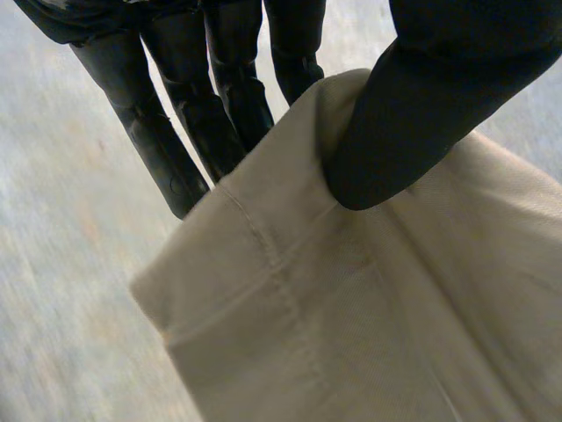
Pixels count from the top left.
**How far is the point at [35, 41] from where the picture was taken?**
About 64.2 cm.

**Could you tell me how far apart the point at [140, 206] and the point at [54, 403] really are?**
It comes to 36.3 cm.

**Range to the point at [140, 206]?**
65.9 cm, roughly.

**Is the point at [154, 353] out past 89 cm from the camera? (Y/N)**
N

